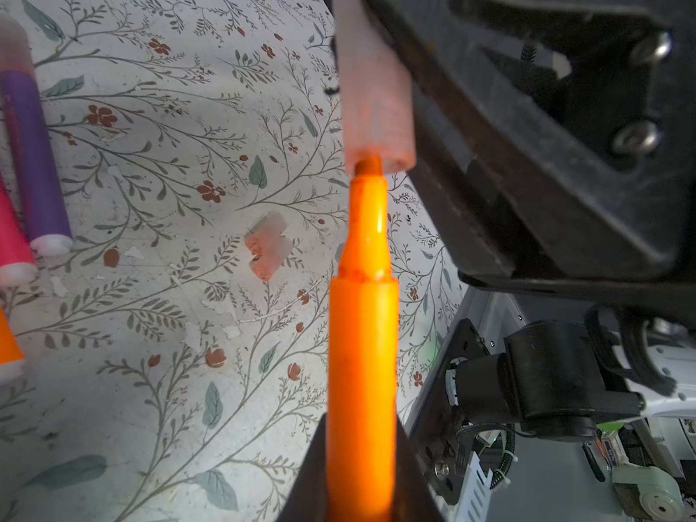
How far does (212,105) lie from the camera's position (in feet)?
0.850

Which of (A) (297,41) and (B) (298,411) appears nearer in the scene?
(B) (298,411)

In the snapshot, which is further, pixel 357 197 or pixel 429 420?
pixel 429 420

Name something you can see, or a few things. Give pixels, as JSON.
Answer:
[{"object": "pink cap", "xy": [375, 104]}]

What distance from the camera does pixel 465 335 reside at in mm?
376

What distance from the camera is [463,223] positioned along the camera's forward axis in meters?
0.083

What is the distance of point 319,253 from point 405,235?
15.3 cm

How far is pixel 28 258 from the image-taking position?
14.2 cm

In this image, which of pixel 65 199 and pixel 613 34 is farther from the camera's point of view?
pixel 65 199

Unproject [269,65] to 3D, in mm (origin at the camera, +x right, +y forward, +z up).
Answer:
(-86, 330, 203)

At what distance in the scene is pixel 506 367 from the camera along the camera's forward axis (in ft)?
0.912

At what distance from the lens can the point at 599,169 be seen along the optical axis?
59 millimetres

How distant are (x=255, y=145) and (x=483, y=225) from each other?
0.246 meters

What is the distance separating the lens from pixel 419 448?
10.13 inches

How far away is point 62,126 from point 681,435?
1.414 metres

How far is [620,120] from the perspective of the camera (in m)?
0.064

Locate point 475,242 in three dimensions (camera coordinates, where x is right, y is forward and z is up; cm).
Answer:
(3.8, 8.6, 0.5)

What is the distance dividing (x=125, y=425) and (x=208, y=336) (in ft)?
0.183
